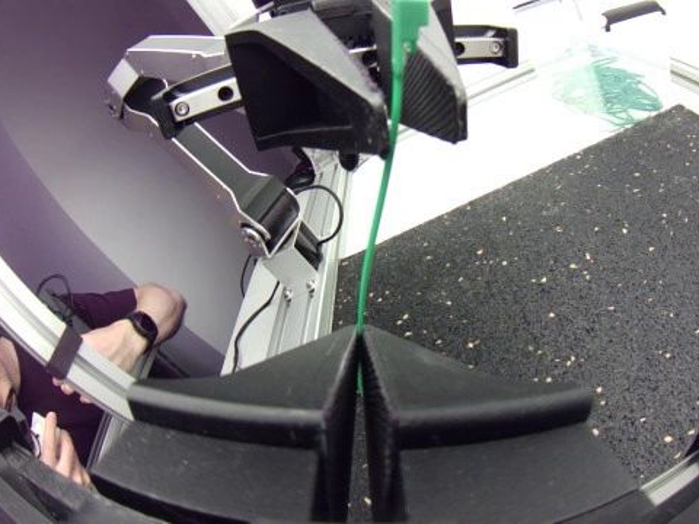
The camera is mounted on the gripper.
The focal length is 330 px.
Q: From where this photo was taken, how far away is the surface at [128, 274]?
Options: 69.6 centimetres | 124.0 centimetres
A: 124.0 centimetres
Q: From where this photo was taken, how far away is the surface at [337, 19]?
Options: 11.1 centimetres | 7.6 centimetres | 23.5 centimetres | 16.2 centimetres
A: 11.1 centimetres
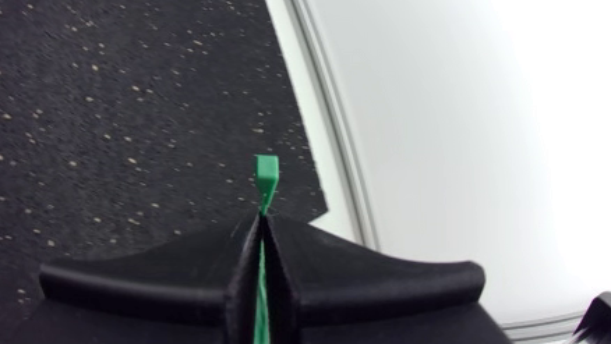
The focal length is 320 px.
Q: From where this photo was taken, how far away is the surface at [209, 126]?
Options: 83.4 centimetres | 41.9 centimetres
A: 41.9 centimetres
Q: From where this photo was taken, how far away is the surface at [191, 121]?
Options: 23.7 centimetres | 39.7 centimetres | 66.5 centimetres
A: 39.7 centimetres
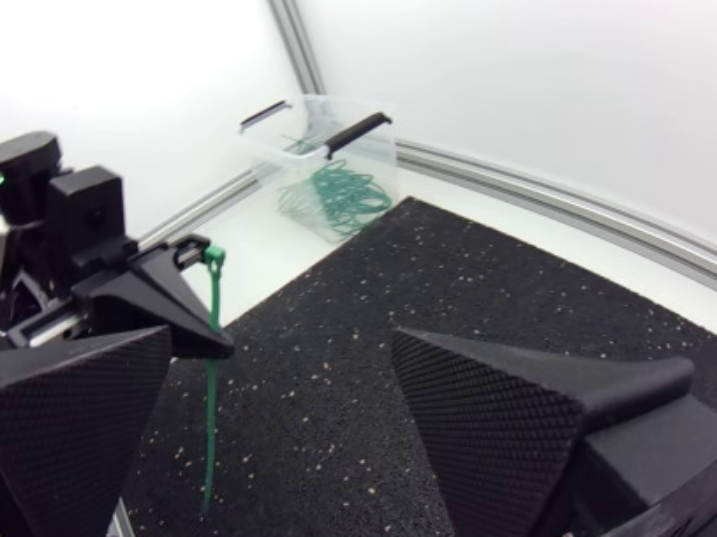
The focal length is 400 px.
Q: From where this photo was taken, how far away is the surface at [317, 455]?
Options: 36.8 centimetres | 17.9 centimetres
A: 36.8 centimetres
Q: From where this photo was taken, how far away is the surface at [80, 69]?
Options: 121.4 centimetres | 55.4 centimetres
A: 55.4 centimetres
